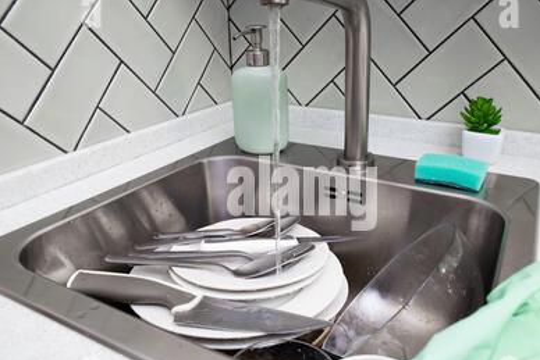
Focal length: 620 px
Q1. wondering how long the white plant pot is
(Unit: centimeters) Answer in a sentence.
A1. The estimate for the length of the white plant pot is 5.2 cm.

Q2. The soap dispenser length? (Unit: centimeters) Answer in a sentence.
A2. The longest measurement of the soap dispenser is around 18.4 cm.

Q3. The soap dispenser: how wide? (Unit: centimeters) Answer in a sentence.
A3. The soap dispenser measures 7.9 cm across.

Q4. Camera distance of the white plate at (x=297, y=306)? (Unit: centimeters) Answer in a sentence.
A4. The distance from the camera to the white plate at (x=297, y=306) comes out to 67.3 cm.

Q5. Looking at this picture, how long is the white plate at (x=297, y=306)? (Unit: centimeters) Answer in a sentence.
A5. A ruler laid along the white plate at (x=297, y=306) would read about 21.9 cm.

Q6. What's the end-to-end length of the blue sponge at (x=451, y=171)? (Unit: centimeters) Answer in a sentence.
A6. The longest visible dimension of the blue sponge at (x=451, y=171) is 9.0 cm.

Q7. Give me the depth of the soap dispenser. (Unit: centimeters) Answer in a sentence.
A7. The camera is separated from the soap dispenser by 89.4 cm.

